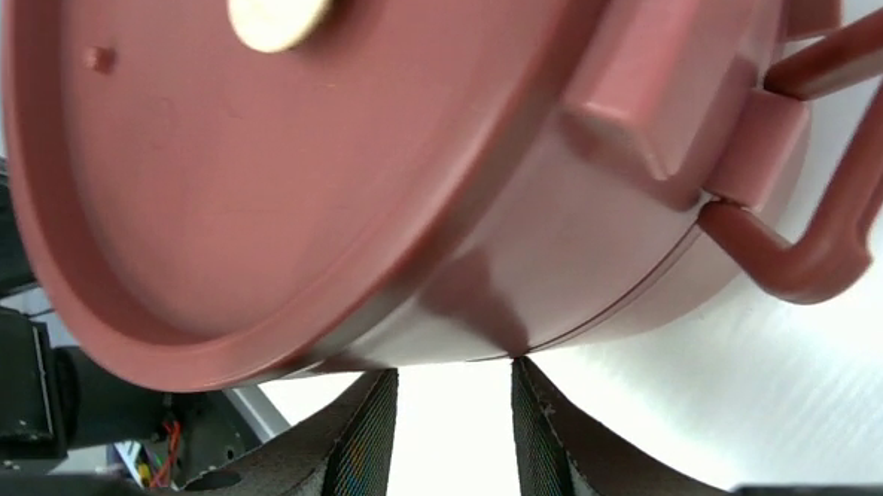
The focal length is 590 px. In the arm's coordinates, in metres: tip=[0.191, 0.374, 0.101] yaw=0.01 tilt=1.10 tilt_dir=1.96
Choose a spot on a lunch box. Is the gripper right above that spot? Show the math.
Lunch box: at (364, 151)
Where the gripper would land: (451, 368)
Offset right in the image ≈ 0.037 m (measured in the arm's xy plane; from this camera angle, the point appears left of the landing spot)
Offset up in the image ≈ 0.030 m
Image right, in the arm's axes = (cos(yaw), sin(yaw)) = (cos(0.01), sin(0.01)) = (1.000, 0.010)
Image up, in the arm's axes = (-sin(yaw), cos(yaw)) = (-0.010, 1.000)
Move = offset right × image right + offset up × image up = 0.037 × (1.000, 0.010) + 0.030 × (-0.010, 1.000) = (0.037, 0.030) m
Goal = tip + move = (0.191, 0.374) + (0.037, 0.030) = (0.228, 0.404) m
Distance to move = √(0.037² + 0.030²) = 0.048 m
Lined up (within 0.02 m)? 0.048 ≥ 0.02, so no
